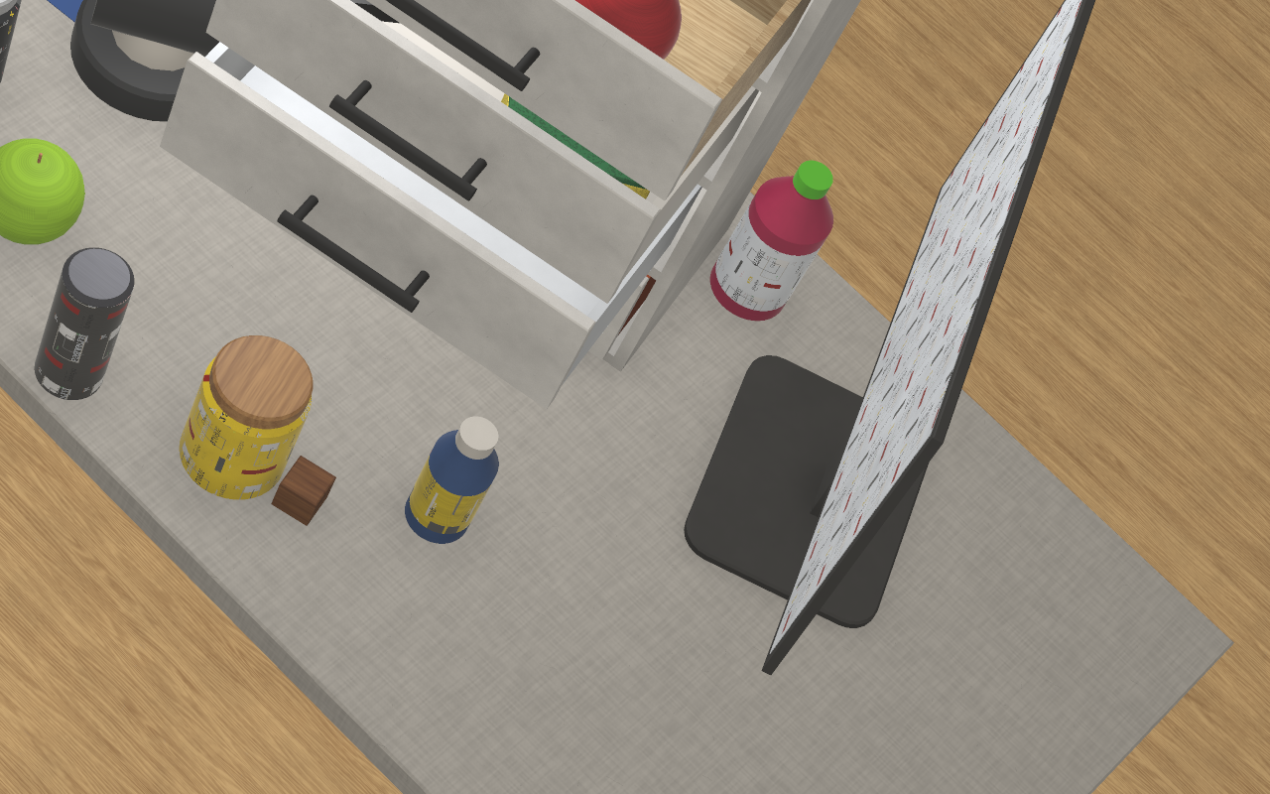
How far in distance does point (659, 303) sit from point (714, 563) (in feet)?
0.693

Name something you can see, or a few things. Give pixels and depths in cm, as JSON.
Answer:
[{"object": "monitor", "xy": [905, 396], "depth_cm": 223.0}, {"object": "jar", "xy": [246, 417], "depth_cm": 226.5}]

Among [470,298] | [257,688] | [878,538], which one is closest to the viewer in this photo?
[470,298]

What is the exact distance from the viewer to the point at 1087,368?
384.1 cm

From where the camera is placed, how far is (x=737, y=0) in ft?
7.472

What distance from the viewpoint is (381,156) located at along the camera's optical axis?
2409 mm

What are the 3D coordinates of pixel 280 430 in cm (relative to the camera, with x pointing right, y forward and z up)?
(-26.2, 228.5, -2.5)

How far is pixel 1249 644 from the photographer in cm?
368.1

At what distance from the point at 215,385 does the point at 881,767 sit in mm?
597

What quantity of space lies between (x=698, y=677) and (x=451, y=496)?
0.244 m

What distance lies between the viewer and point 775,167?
3859 mm

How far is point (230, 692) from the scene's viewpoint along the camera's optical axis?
3.211 meters

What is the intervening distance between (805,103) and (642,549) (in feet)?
5.176

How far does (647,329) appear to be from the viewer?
251.6 centimetres

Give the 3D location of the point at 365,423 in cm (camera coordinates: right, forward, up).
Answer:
(-21.2, 243.3, -2.1)

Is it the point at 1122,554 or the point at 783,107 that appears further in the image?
the point at 1122,554

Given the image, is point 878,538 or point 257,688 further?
point 257,688

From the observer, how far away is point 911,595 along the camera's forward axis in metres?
2.511
